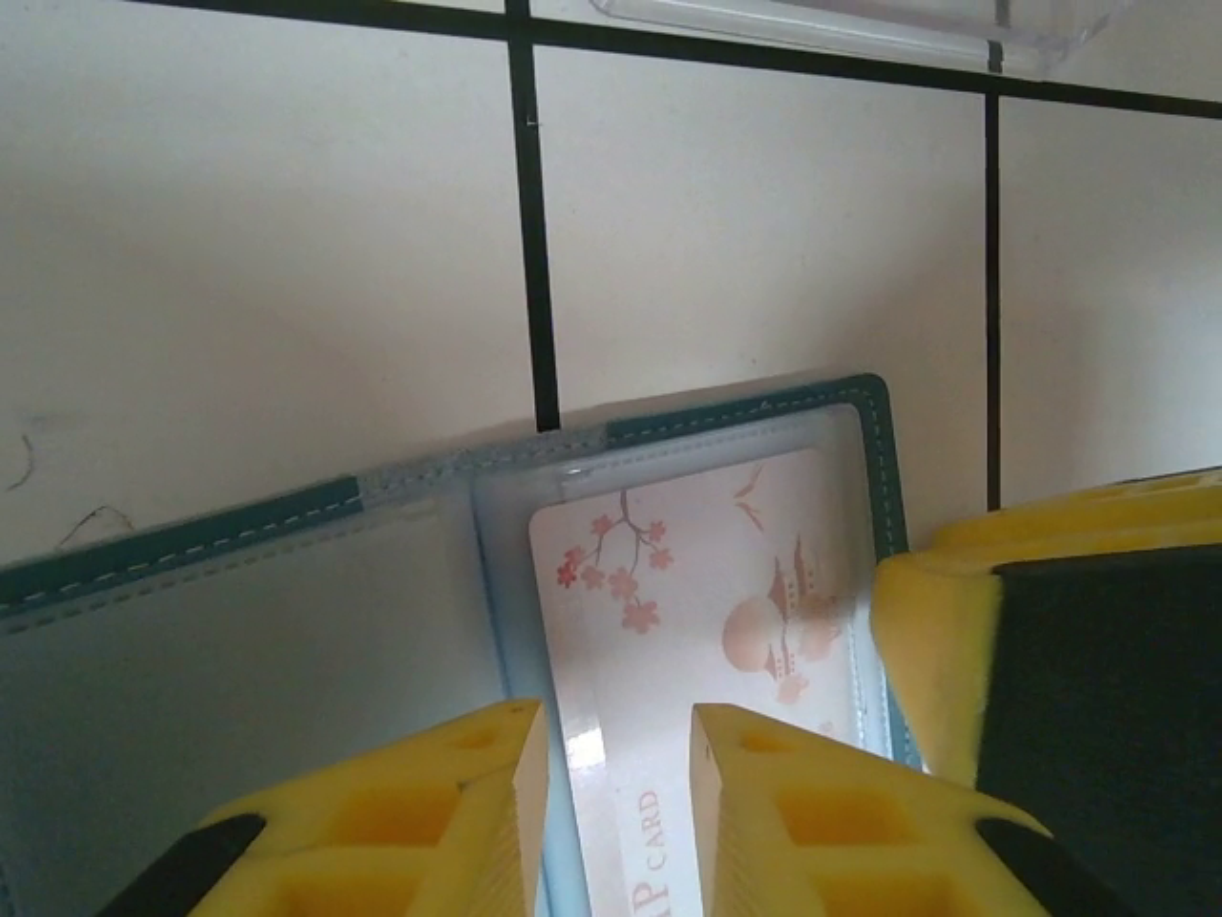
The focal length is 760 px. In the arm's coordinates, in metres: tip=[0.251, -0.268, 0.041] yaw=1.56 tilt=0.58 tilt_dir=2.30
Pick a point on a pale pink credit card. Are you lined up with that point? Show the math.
Pale pink credit card: at (707, 574)
Spot straight below the gripper: (535, 662)
Offset right in the image ~ 0.032 m
Offset up in the image ~ 0.011 m
Image right, in the arm's axes = (cos(yaw), sin(yaw)) = (cos(1.56), sin(1.56)) = (0.011, 1.000)
Image up, in the arm's axes = (-sin(yaw), cos(yaw)) = (-1.000, 0.011)
Move = offset right * image right + offset up * image up = 0.032 * (0.011, 1.000) + 0.011 * (-1.000, 0.011) = (-0.011, 0.032) m
Goal = tip + move = (0.251, -0.268) + (-0.011, 0.032) = (0.240, -0.236) m
Length of the move = sqrt((-0.011)**2 + 0.032**2) = 0.034 m
Lined up (within 0.02 m)? 0.034 >= 0.02, so no
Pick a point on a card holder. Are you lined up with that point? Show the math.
Card holder: at (230, 631)
Spot straight below the gripper: (535, 662)
Offset right in the image ~ -0.044 m
Offset up in the image ~ 0.010 m
Image right, in the arm's axes = (cos(yaw), sin(yaw)) = (cos(1.56), sin(1.56)) = (0.011, 1.000)
Image up, in the arm's axes = (-sin(yaw), cos(yaw)) = (-1.000, 0.011)
Move = offset right * image right + offset up * image up = -0.044 * (0.011, 1.000) + 0.010 * (-1.000, 0.011) = (-0.010, -0.044) m
Goal = tip + move = (0.251, -0.268) + (-0.010, -0.044) = (0.241, -0.312) m
Length of the move = sqrt((-0.010)**2 + (-0.044)**2) = 0.045 m
Lined up (within 0.02 m)? 0.045 >= 0.02, so no
